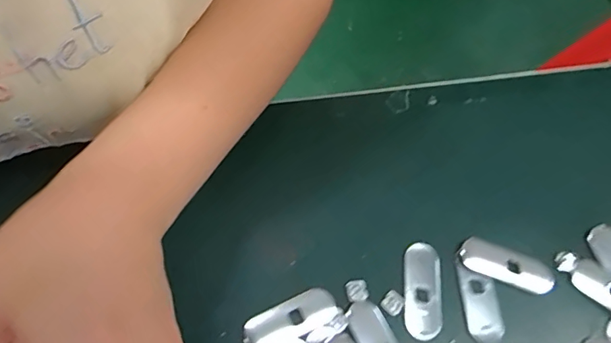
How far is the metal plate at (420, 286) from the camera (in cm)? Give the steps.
Edge pixels: (419, 242), (424, 341)
True size ~ 5.6 cm
Size in the image = sqrt((424 - 419)**2 + (341 - 242)**2) = 99 px
Focal length ~ 460 px
Depth = focal length * true size / size in the image = 460 * 5.6 / 99 = 26.0 cm
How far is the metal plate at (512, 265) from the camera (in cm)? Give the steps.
Edge pixels: (459, 248), (554, 284)
True size ~ 5.9 cm
Size in the image = sqrt((554 - 459)**2 + (284 - 248)**2) = 102 px
Depth = focal length * true size / size in the image = 460 * 5.9 / 102 = 26.6 cm
